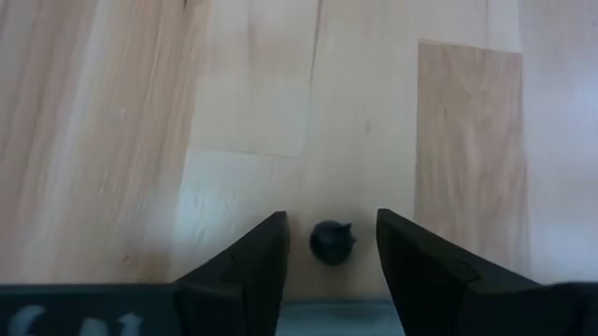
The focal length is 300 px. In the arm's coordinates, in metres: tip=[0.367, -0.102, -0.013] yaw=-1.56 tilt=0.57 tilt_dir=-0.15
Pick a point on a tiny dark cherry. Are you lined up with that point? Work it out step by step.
Tiny dark cherry: at (332, 242)
Where the gripper would land: (330, 223)
Error right in the picture ≈ 0.000 m
Error up in the picture ≈ -0.006 m
Picture right, in the arm's axes = (cos(yaw), sin(yaw)) = (cos(-1.56), sin(-1.56)) = (0.011, -1.000)
Picture up, in the arm's axes = (-sin(yaw), cos(yaw)) = (1.000, 0.011)
Move = error right · picture right + error up · picture up = 0.000 · (0.011, -1.000) + (-0.006) · (1.000, 0.011) = (-0.006, 0.000) m
New position = tip + move = (0.367, -0.102) + (-0.006, 0.000) = (0.361, -0.102) m
Length of the move = √((-0.006)² + 0.000²) = 0.006 m
Lined up (within 0.02 m)? 0.006 < 0.02, so yes
